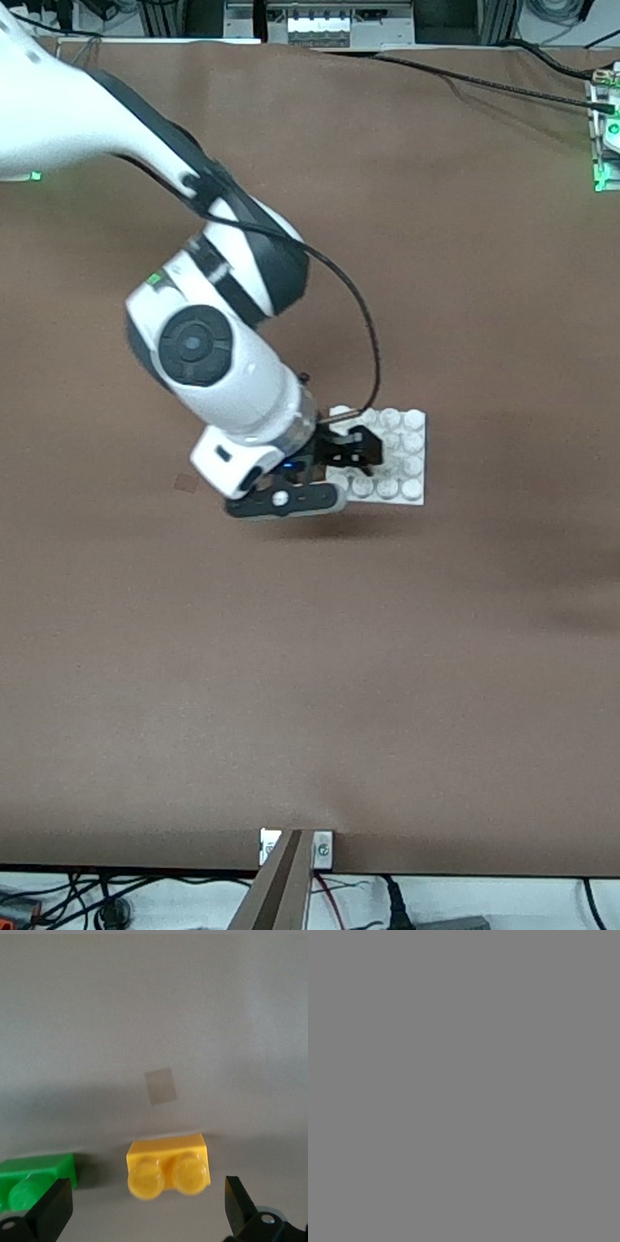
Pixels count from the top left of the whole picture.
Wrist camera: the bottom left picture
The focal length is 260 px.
In my own camera frame, to point at the green brick seen at [20, 1184] I have to go down.
The arm's lateral step to align the jaws with the yellow block seen at [167, 1167] is 11 mm right.
To line the gripper up with the green brick seen at [20, 1184], it needs to move 94 mm left.
